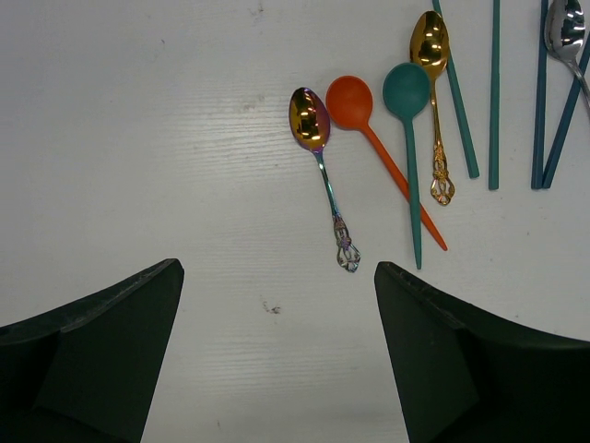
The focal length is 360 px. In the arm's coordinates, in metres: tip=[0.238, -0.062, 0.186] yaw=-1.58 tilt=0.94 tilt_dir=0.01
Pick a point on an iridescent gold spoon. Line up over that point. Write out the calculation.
Iridescent gold spoon: pixel (318, 157)
Spot straight below the gripper: (290, 257)
Gap right in the image ~ 0.024 m
Gap up in the image ~ 0.088 m
Image right, in the arm's axes = (cos(yaw), sin(yaw)) = (cos(-1.58), sin(-1.58)) = (-0.009, -1.000)
Image up, in the arm's axes = (-sin(yaw), cos(yaw)) = (1.000, -0.009)
Move = gap right * image right + gap up * image up = 0.024 * (-0.009, -1.000) + 0.088 * (1.000, -0.009) = (0.088, -0.025) m
Target = tip + move = (0.238, -0.062) + (0.088, -0.025) = (0.326, -0.087) m
Length of the move = sqrt(0.088**2 + (-0.025)**2) = 0.091 m
Lined up before the move (within 0.02 m)? 0.091 >= 0.02, so no
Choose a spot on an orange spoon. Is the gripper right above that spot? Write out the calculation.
Orange spoon: pixel (355, 106)
Spot straight below the gripper: (290, 257)
Gap right in the image ~ 0.056 m
Gap up in the image ~ 0.129 m
Image right, in the arm's axes = (cos(yaw), sin(yaw)) = (cos(-1.58), sin(-1.58)) = (-0.009, -1.000)
Image up, in the arm's axes = (-sin(yaw), cos(yaw)) = (1.000, -0.009)
Move = gap right * image right + gap up * image up = 0.056 * (-0.009, -1.000) + 0.129 * (1.000, -0.009) = (0.128, -0.057) m
Target = tip + move = (0.238, -0.062) + (0.128, -0.057) = (0.366, -0.119) m
Length of the move = sqrt(0.128**2 + (-0.057)**2) = 0.140 m
Lined up (within 0.02 m)? 0.140 >= 0.02, so no
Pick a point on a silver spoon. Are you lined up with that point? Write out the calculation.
Silver spoon: pixel (564, 28)
Spot straight below the gripper: (290, 257)
Gap right in the image ~ 0.229 m
Gap up in the image ~ 0.191 m
Image right, in the arm's axes = (cos(yaw), sin(yaw)) = (cos(-1.58), sin(-1.58)) = (-0.009, -1.000)
Image up, in the arm's axes = (-sin(yaw), cos(yaw)) = (1.000, -0.009)
Move = gap right * image right + gap up * image up = 0.229 * (-0.009, -1.000) + 0.191 * (1.000, -0.009) = (0.189, -0.231) m
Target = tip + move = (0.238, -0.062) + (0.189, -0.231) = (0.427, -0.293) m
Length of the move = sqrt(0.189**2 + (-0.231)**2) = 0.298 m
Lined up (within 0.02 m)? 0.298 >= 0.02, so no
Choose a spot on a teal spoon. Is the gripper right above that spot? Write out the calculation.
Teal spoon: pixel (407, 92)
Spot straight below the gripper: (290, 257)
Gap right in the image ~ 0.100 m
Gap up in the image ~ 0.141 m
Image right, in the arm's axes = (cos(yaw), sin(yaw)) = (cos(-1.58), sin(-1.58)) = (-0.009, -1.000)
Image up, in the arm's axes = (-sin(yaw), cos(yaw)) = (1.000, -0.009)
Move = gap right * image right + gap up * image up = 0.100 * (-0.009, -1.000) + 0.141 * (1.000, -0.009) = (0.140, -0.101) m
Target = tip + move = (0.238, -0.062) + (0.140, -0.101) = (0.378, -0.163) m
Length of the move = sqrt(0.140**2 + (-0.101)**2) = 0.173 m
Lined up (within 0.02 m)? 0.173 >= 0.02, so no
